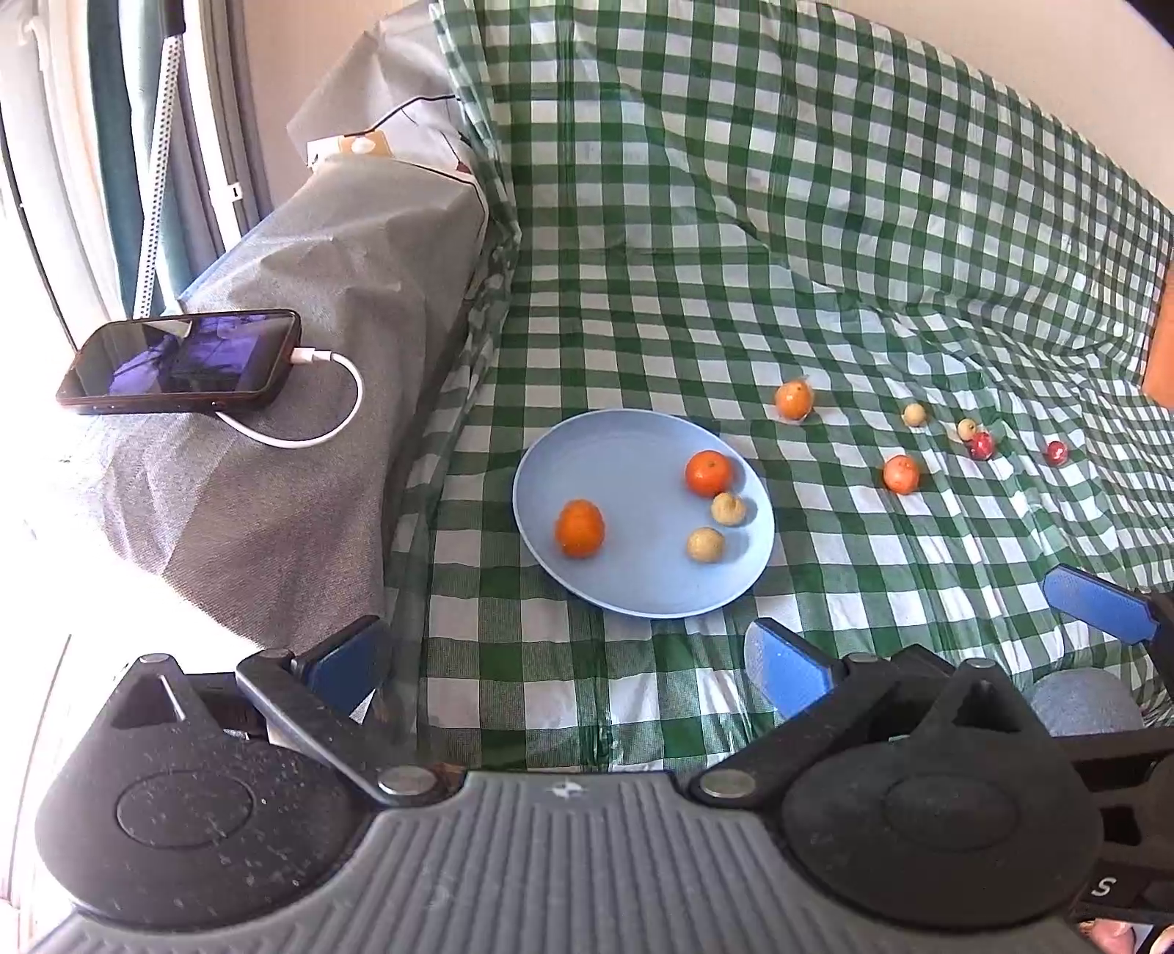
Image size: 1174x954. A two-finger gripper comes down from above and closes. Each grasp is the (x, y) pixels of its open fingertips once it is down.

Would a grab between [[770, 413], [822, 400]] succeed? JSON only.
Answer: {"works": true}

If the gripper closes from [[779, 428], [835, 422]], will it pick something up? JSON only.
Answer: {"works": false, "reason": "misses"}

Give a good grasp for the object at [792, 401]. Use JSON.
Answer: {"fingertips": [[765, 405], [820, 401]]}

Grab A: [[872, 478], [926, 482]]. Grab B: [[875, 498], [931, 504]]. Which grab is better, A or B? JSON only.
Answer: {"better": "A", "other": "misses"}

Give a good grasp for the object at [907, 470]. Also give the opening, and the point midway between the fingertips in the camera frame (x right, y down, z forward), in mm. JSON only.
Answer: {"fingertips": [[876, 460], [921, 496]], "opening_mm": 57, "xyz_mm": [311, -10, 451]}

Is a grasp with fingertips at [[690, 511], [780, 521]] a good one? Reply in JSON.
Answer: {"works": true}

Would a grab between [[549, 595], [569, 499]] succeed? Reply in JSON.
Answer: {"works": false, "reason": "off_balance"}

